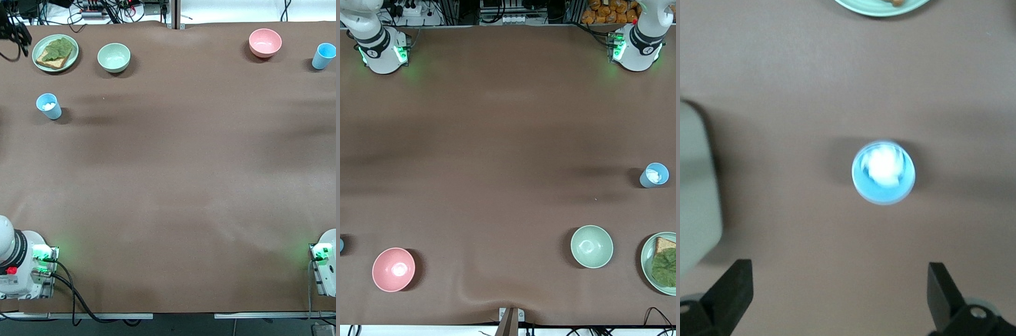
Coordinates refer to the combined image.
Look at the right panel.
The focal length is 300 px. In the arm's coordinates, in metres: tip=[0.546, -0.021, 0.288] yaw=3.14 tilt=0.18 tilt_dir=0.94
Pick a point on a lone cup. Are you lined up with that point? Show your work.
Lone cup: pixel (883, 171)
Going straight down, the gripper lands at: (871, 166)
Error right in the image ~ 0.016 m
Error up in the image ~ -0.007 m
Image right, in the arm's axes = (cos(yaw), sin(yaw)) = (cos(3.14), sin(3.14)) = (-1.000, 0.002)
Image up, in the arm's axes = (-sin(yaw), cos(yaw)) = (-0.002, -1.000)
Move = error right * image right + error up * image up = 0.016 * (-1.000, 0.002) + (-0.007) * (-0.002, -1.000) = (-0.016, 0.007) m
New position = tip + move = (0.546, -0.021) + (-0.016, 0.007) = (0.530, -0.014) m
Length of the move = sqrt((-0.016)**2 + 0.007**2) = 0.017 m
Lined up (within 0.02 m)? 0.017 < 0.02, so yes
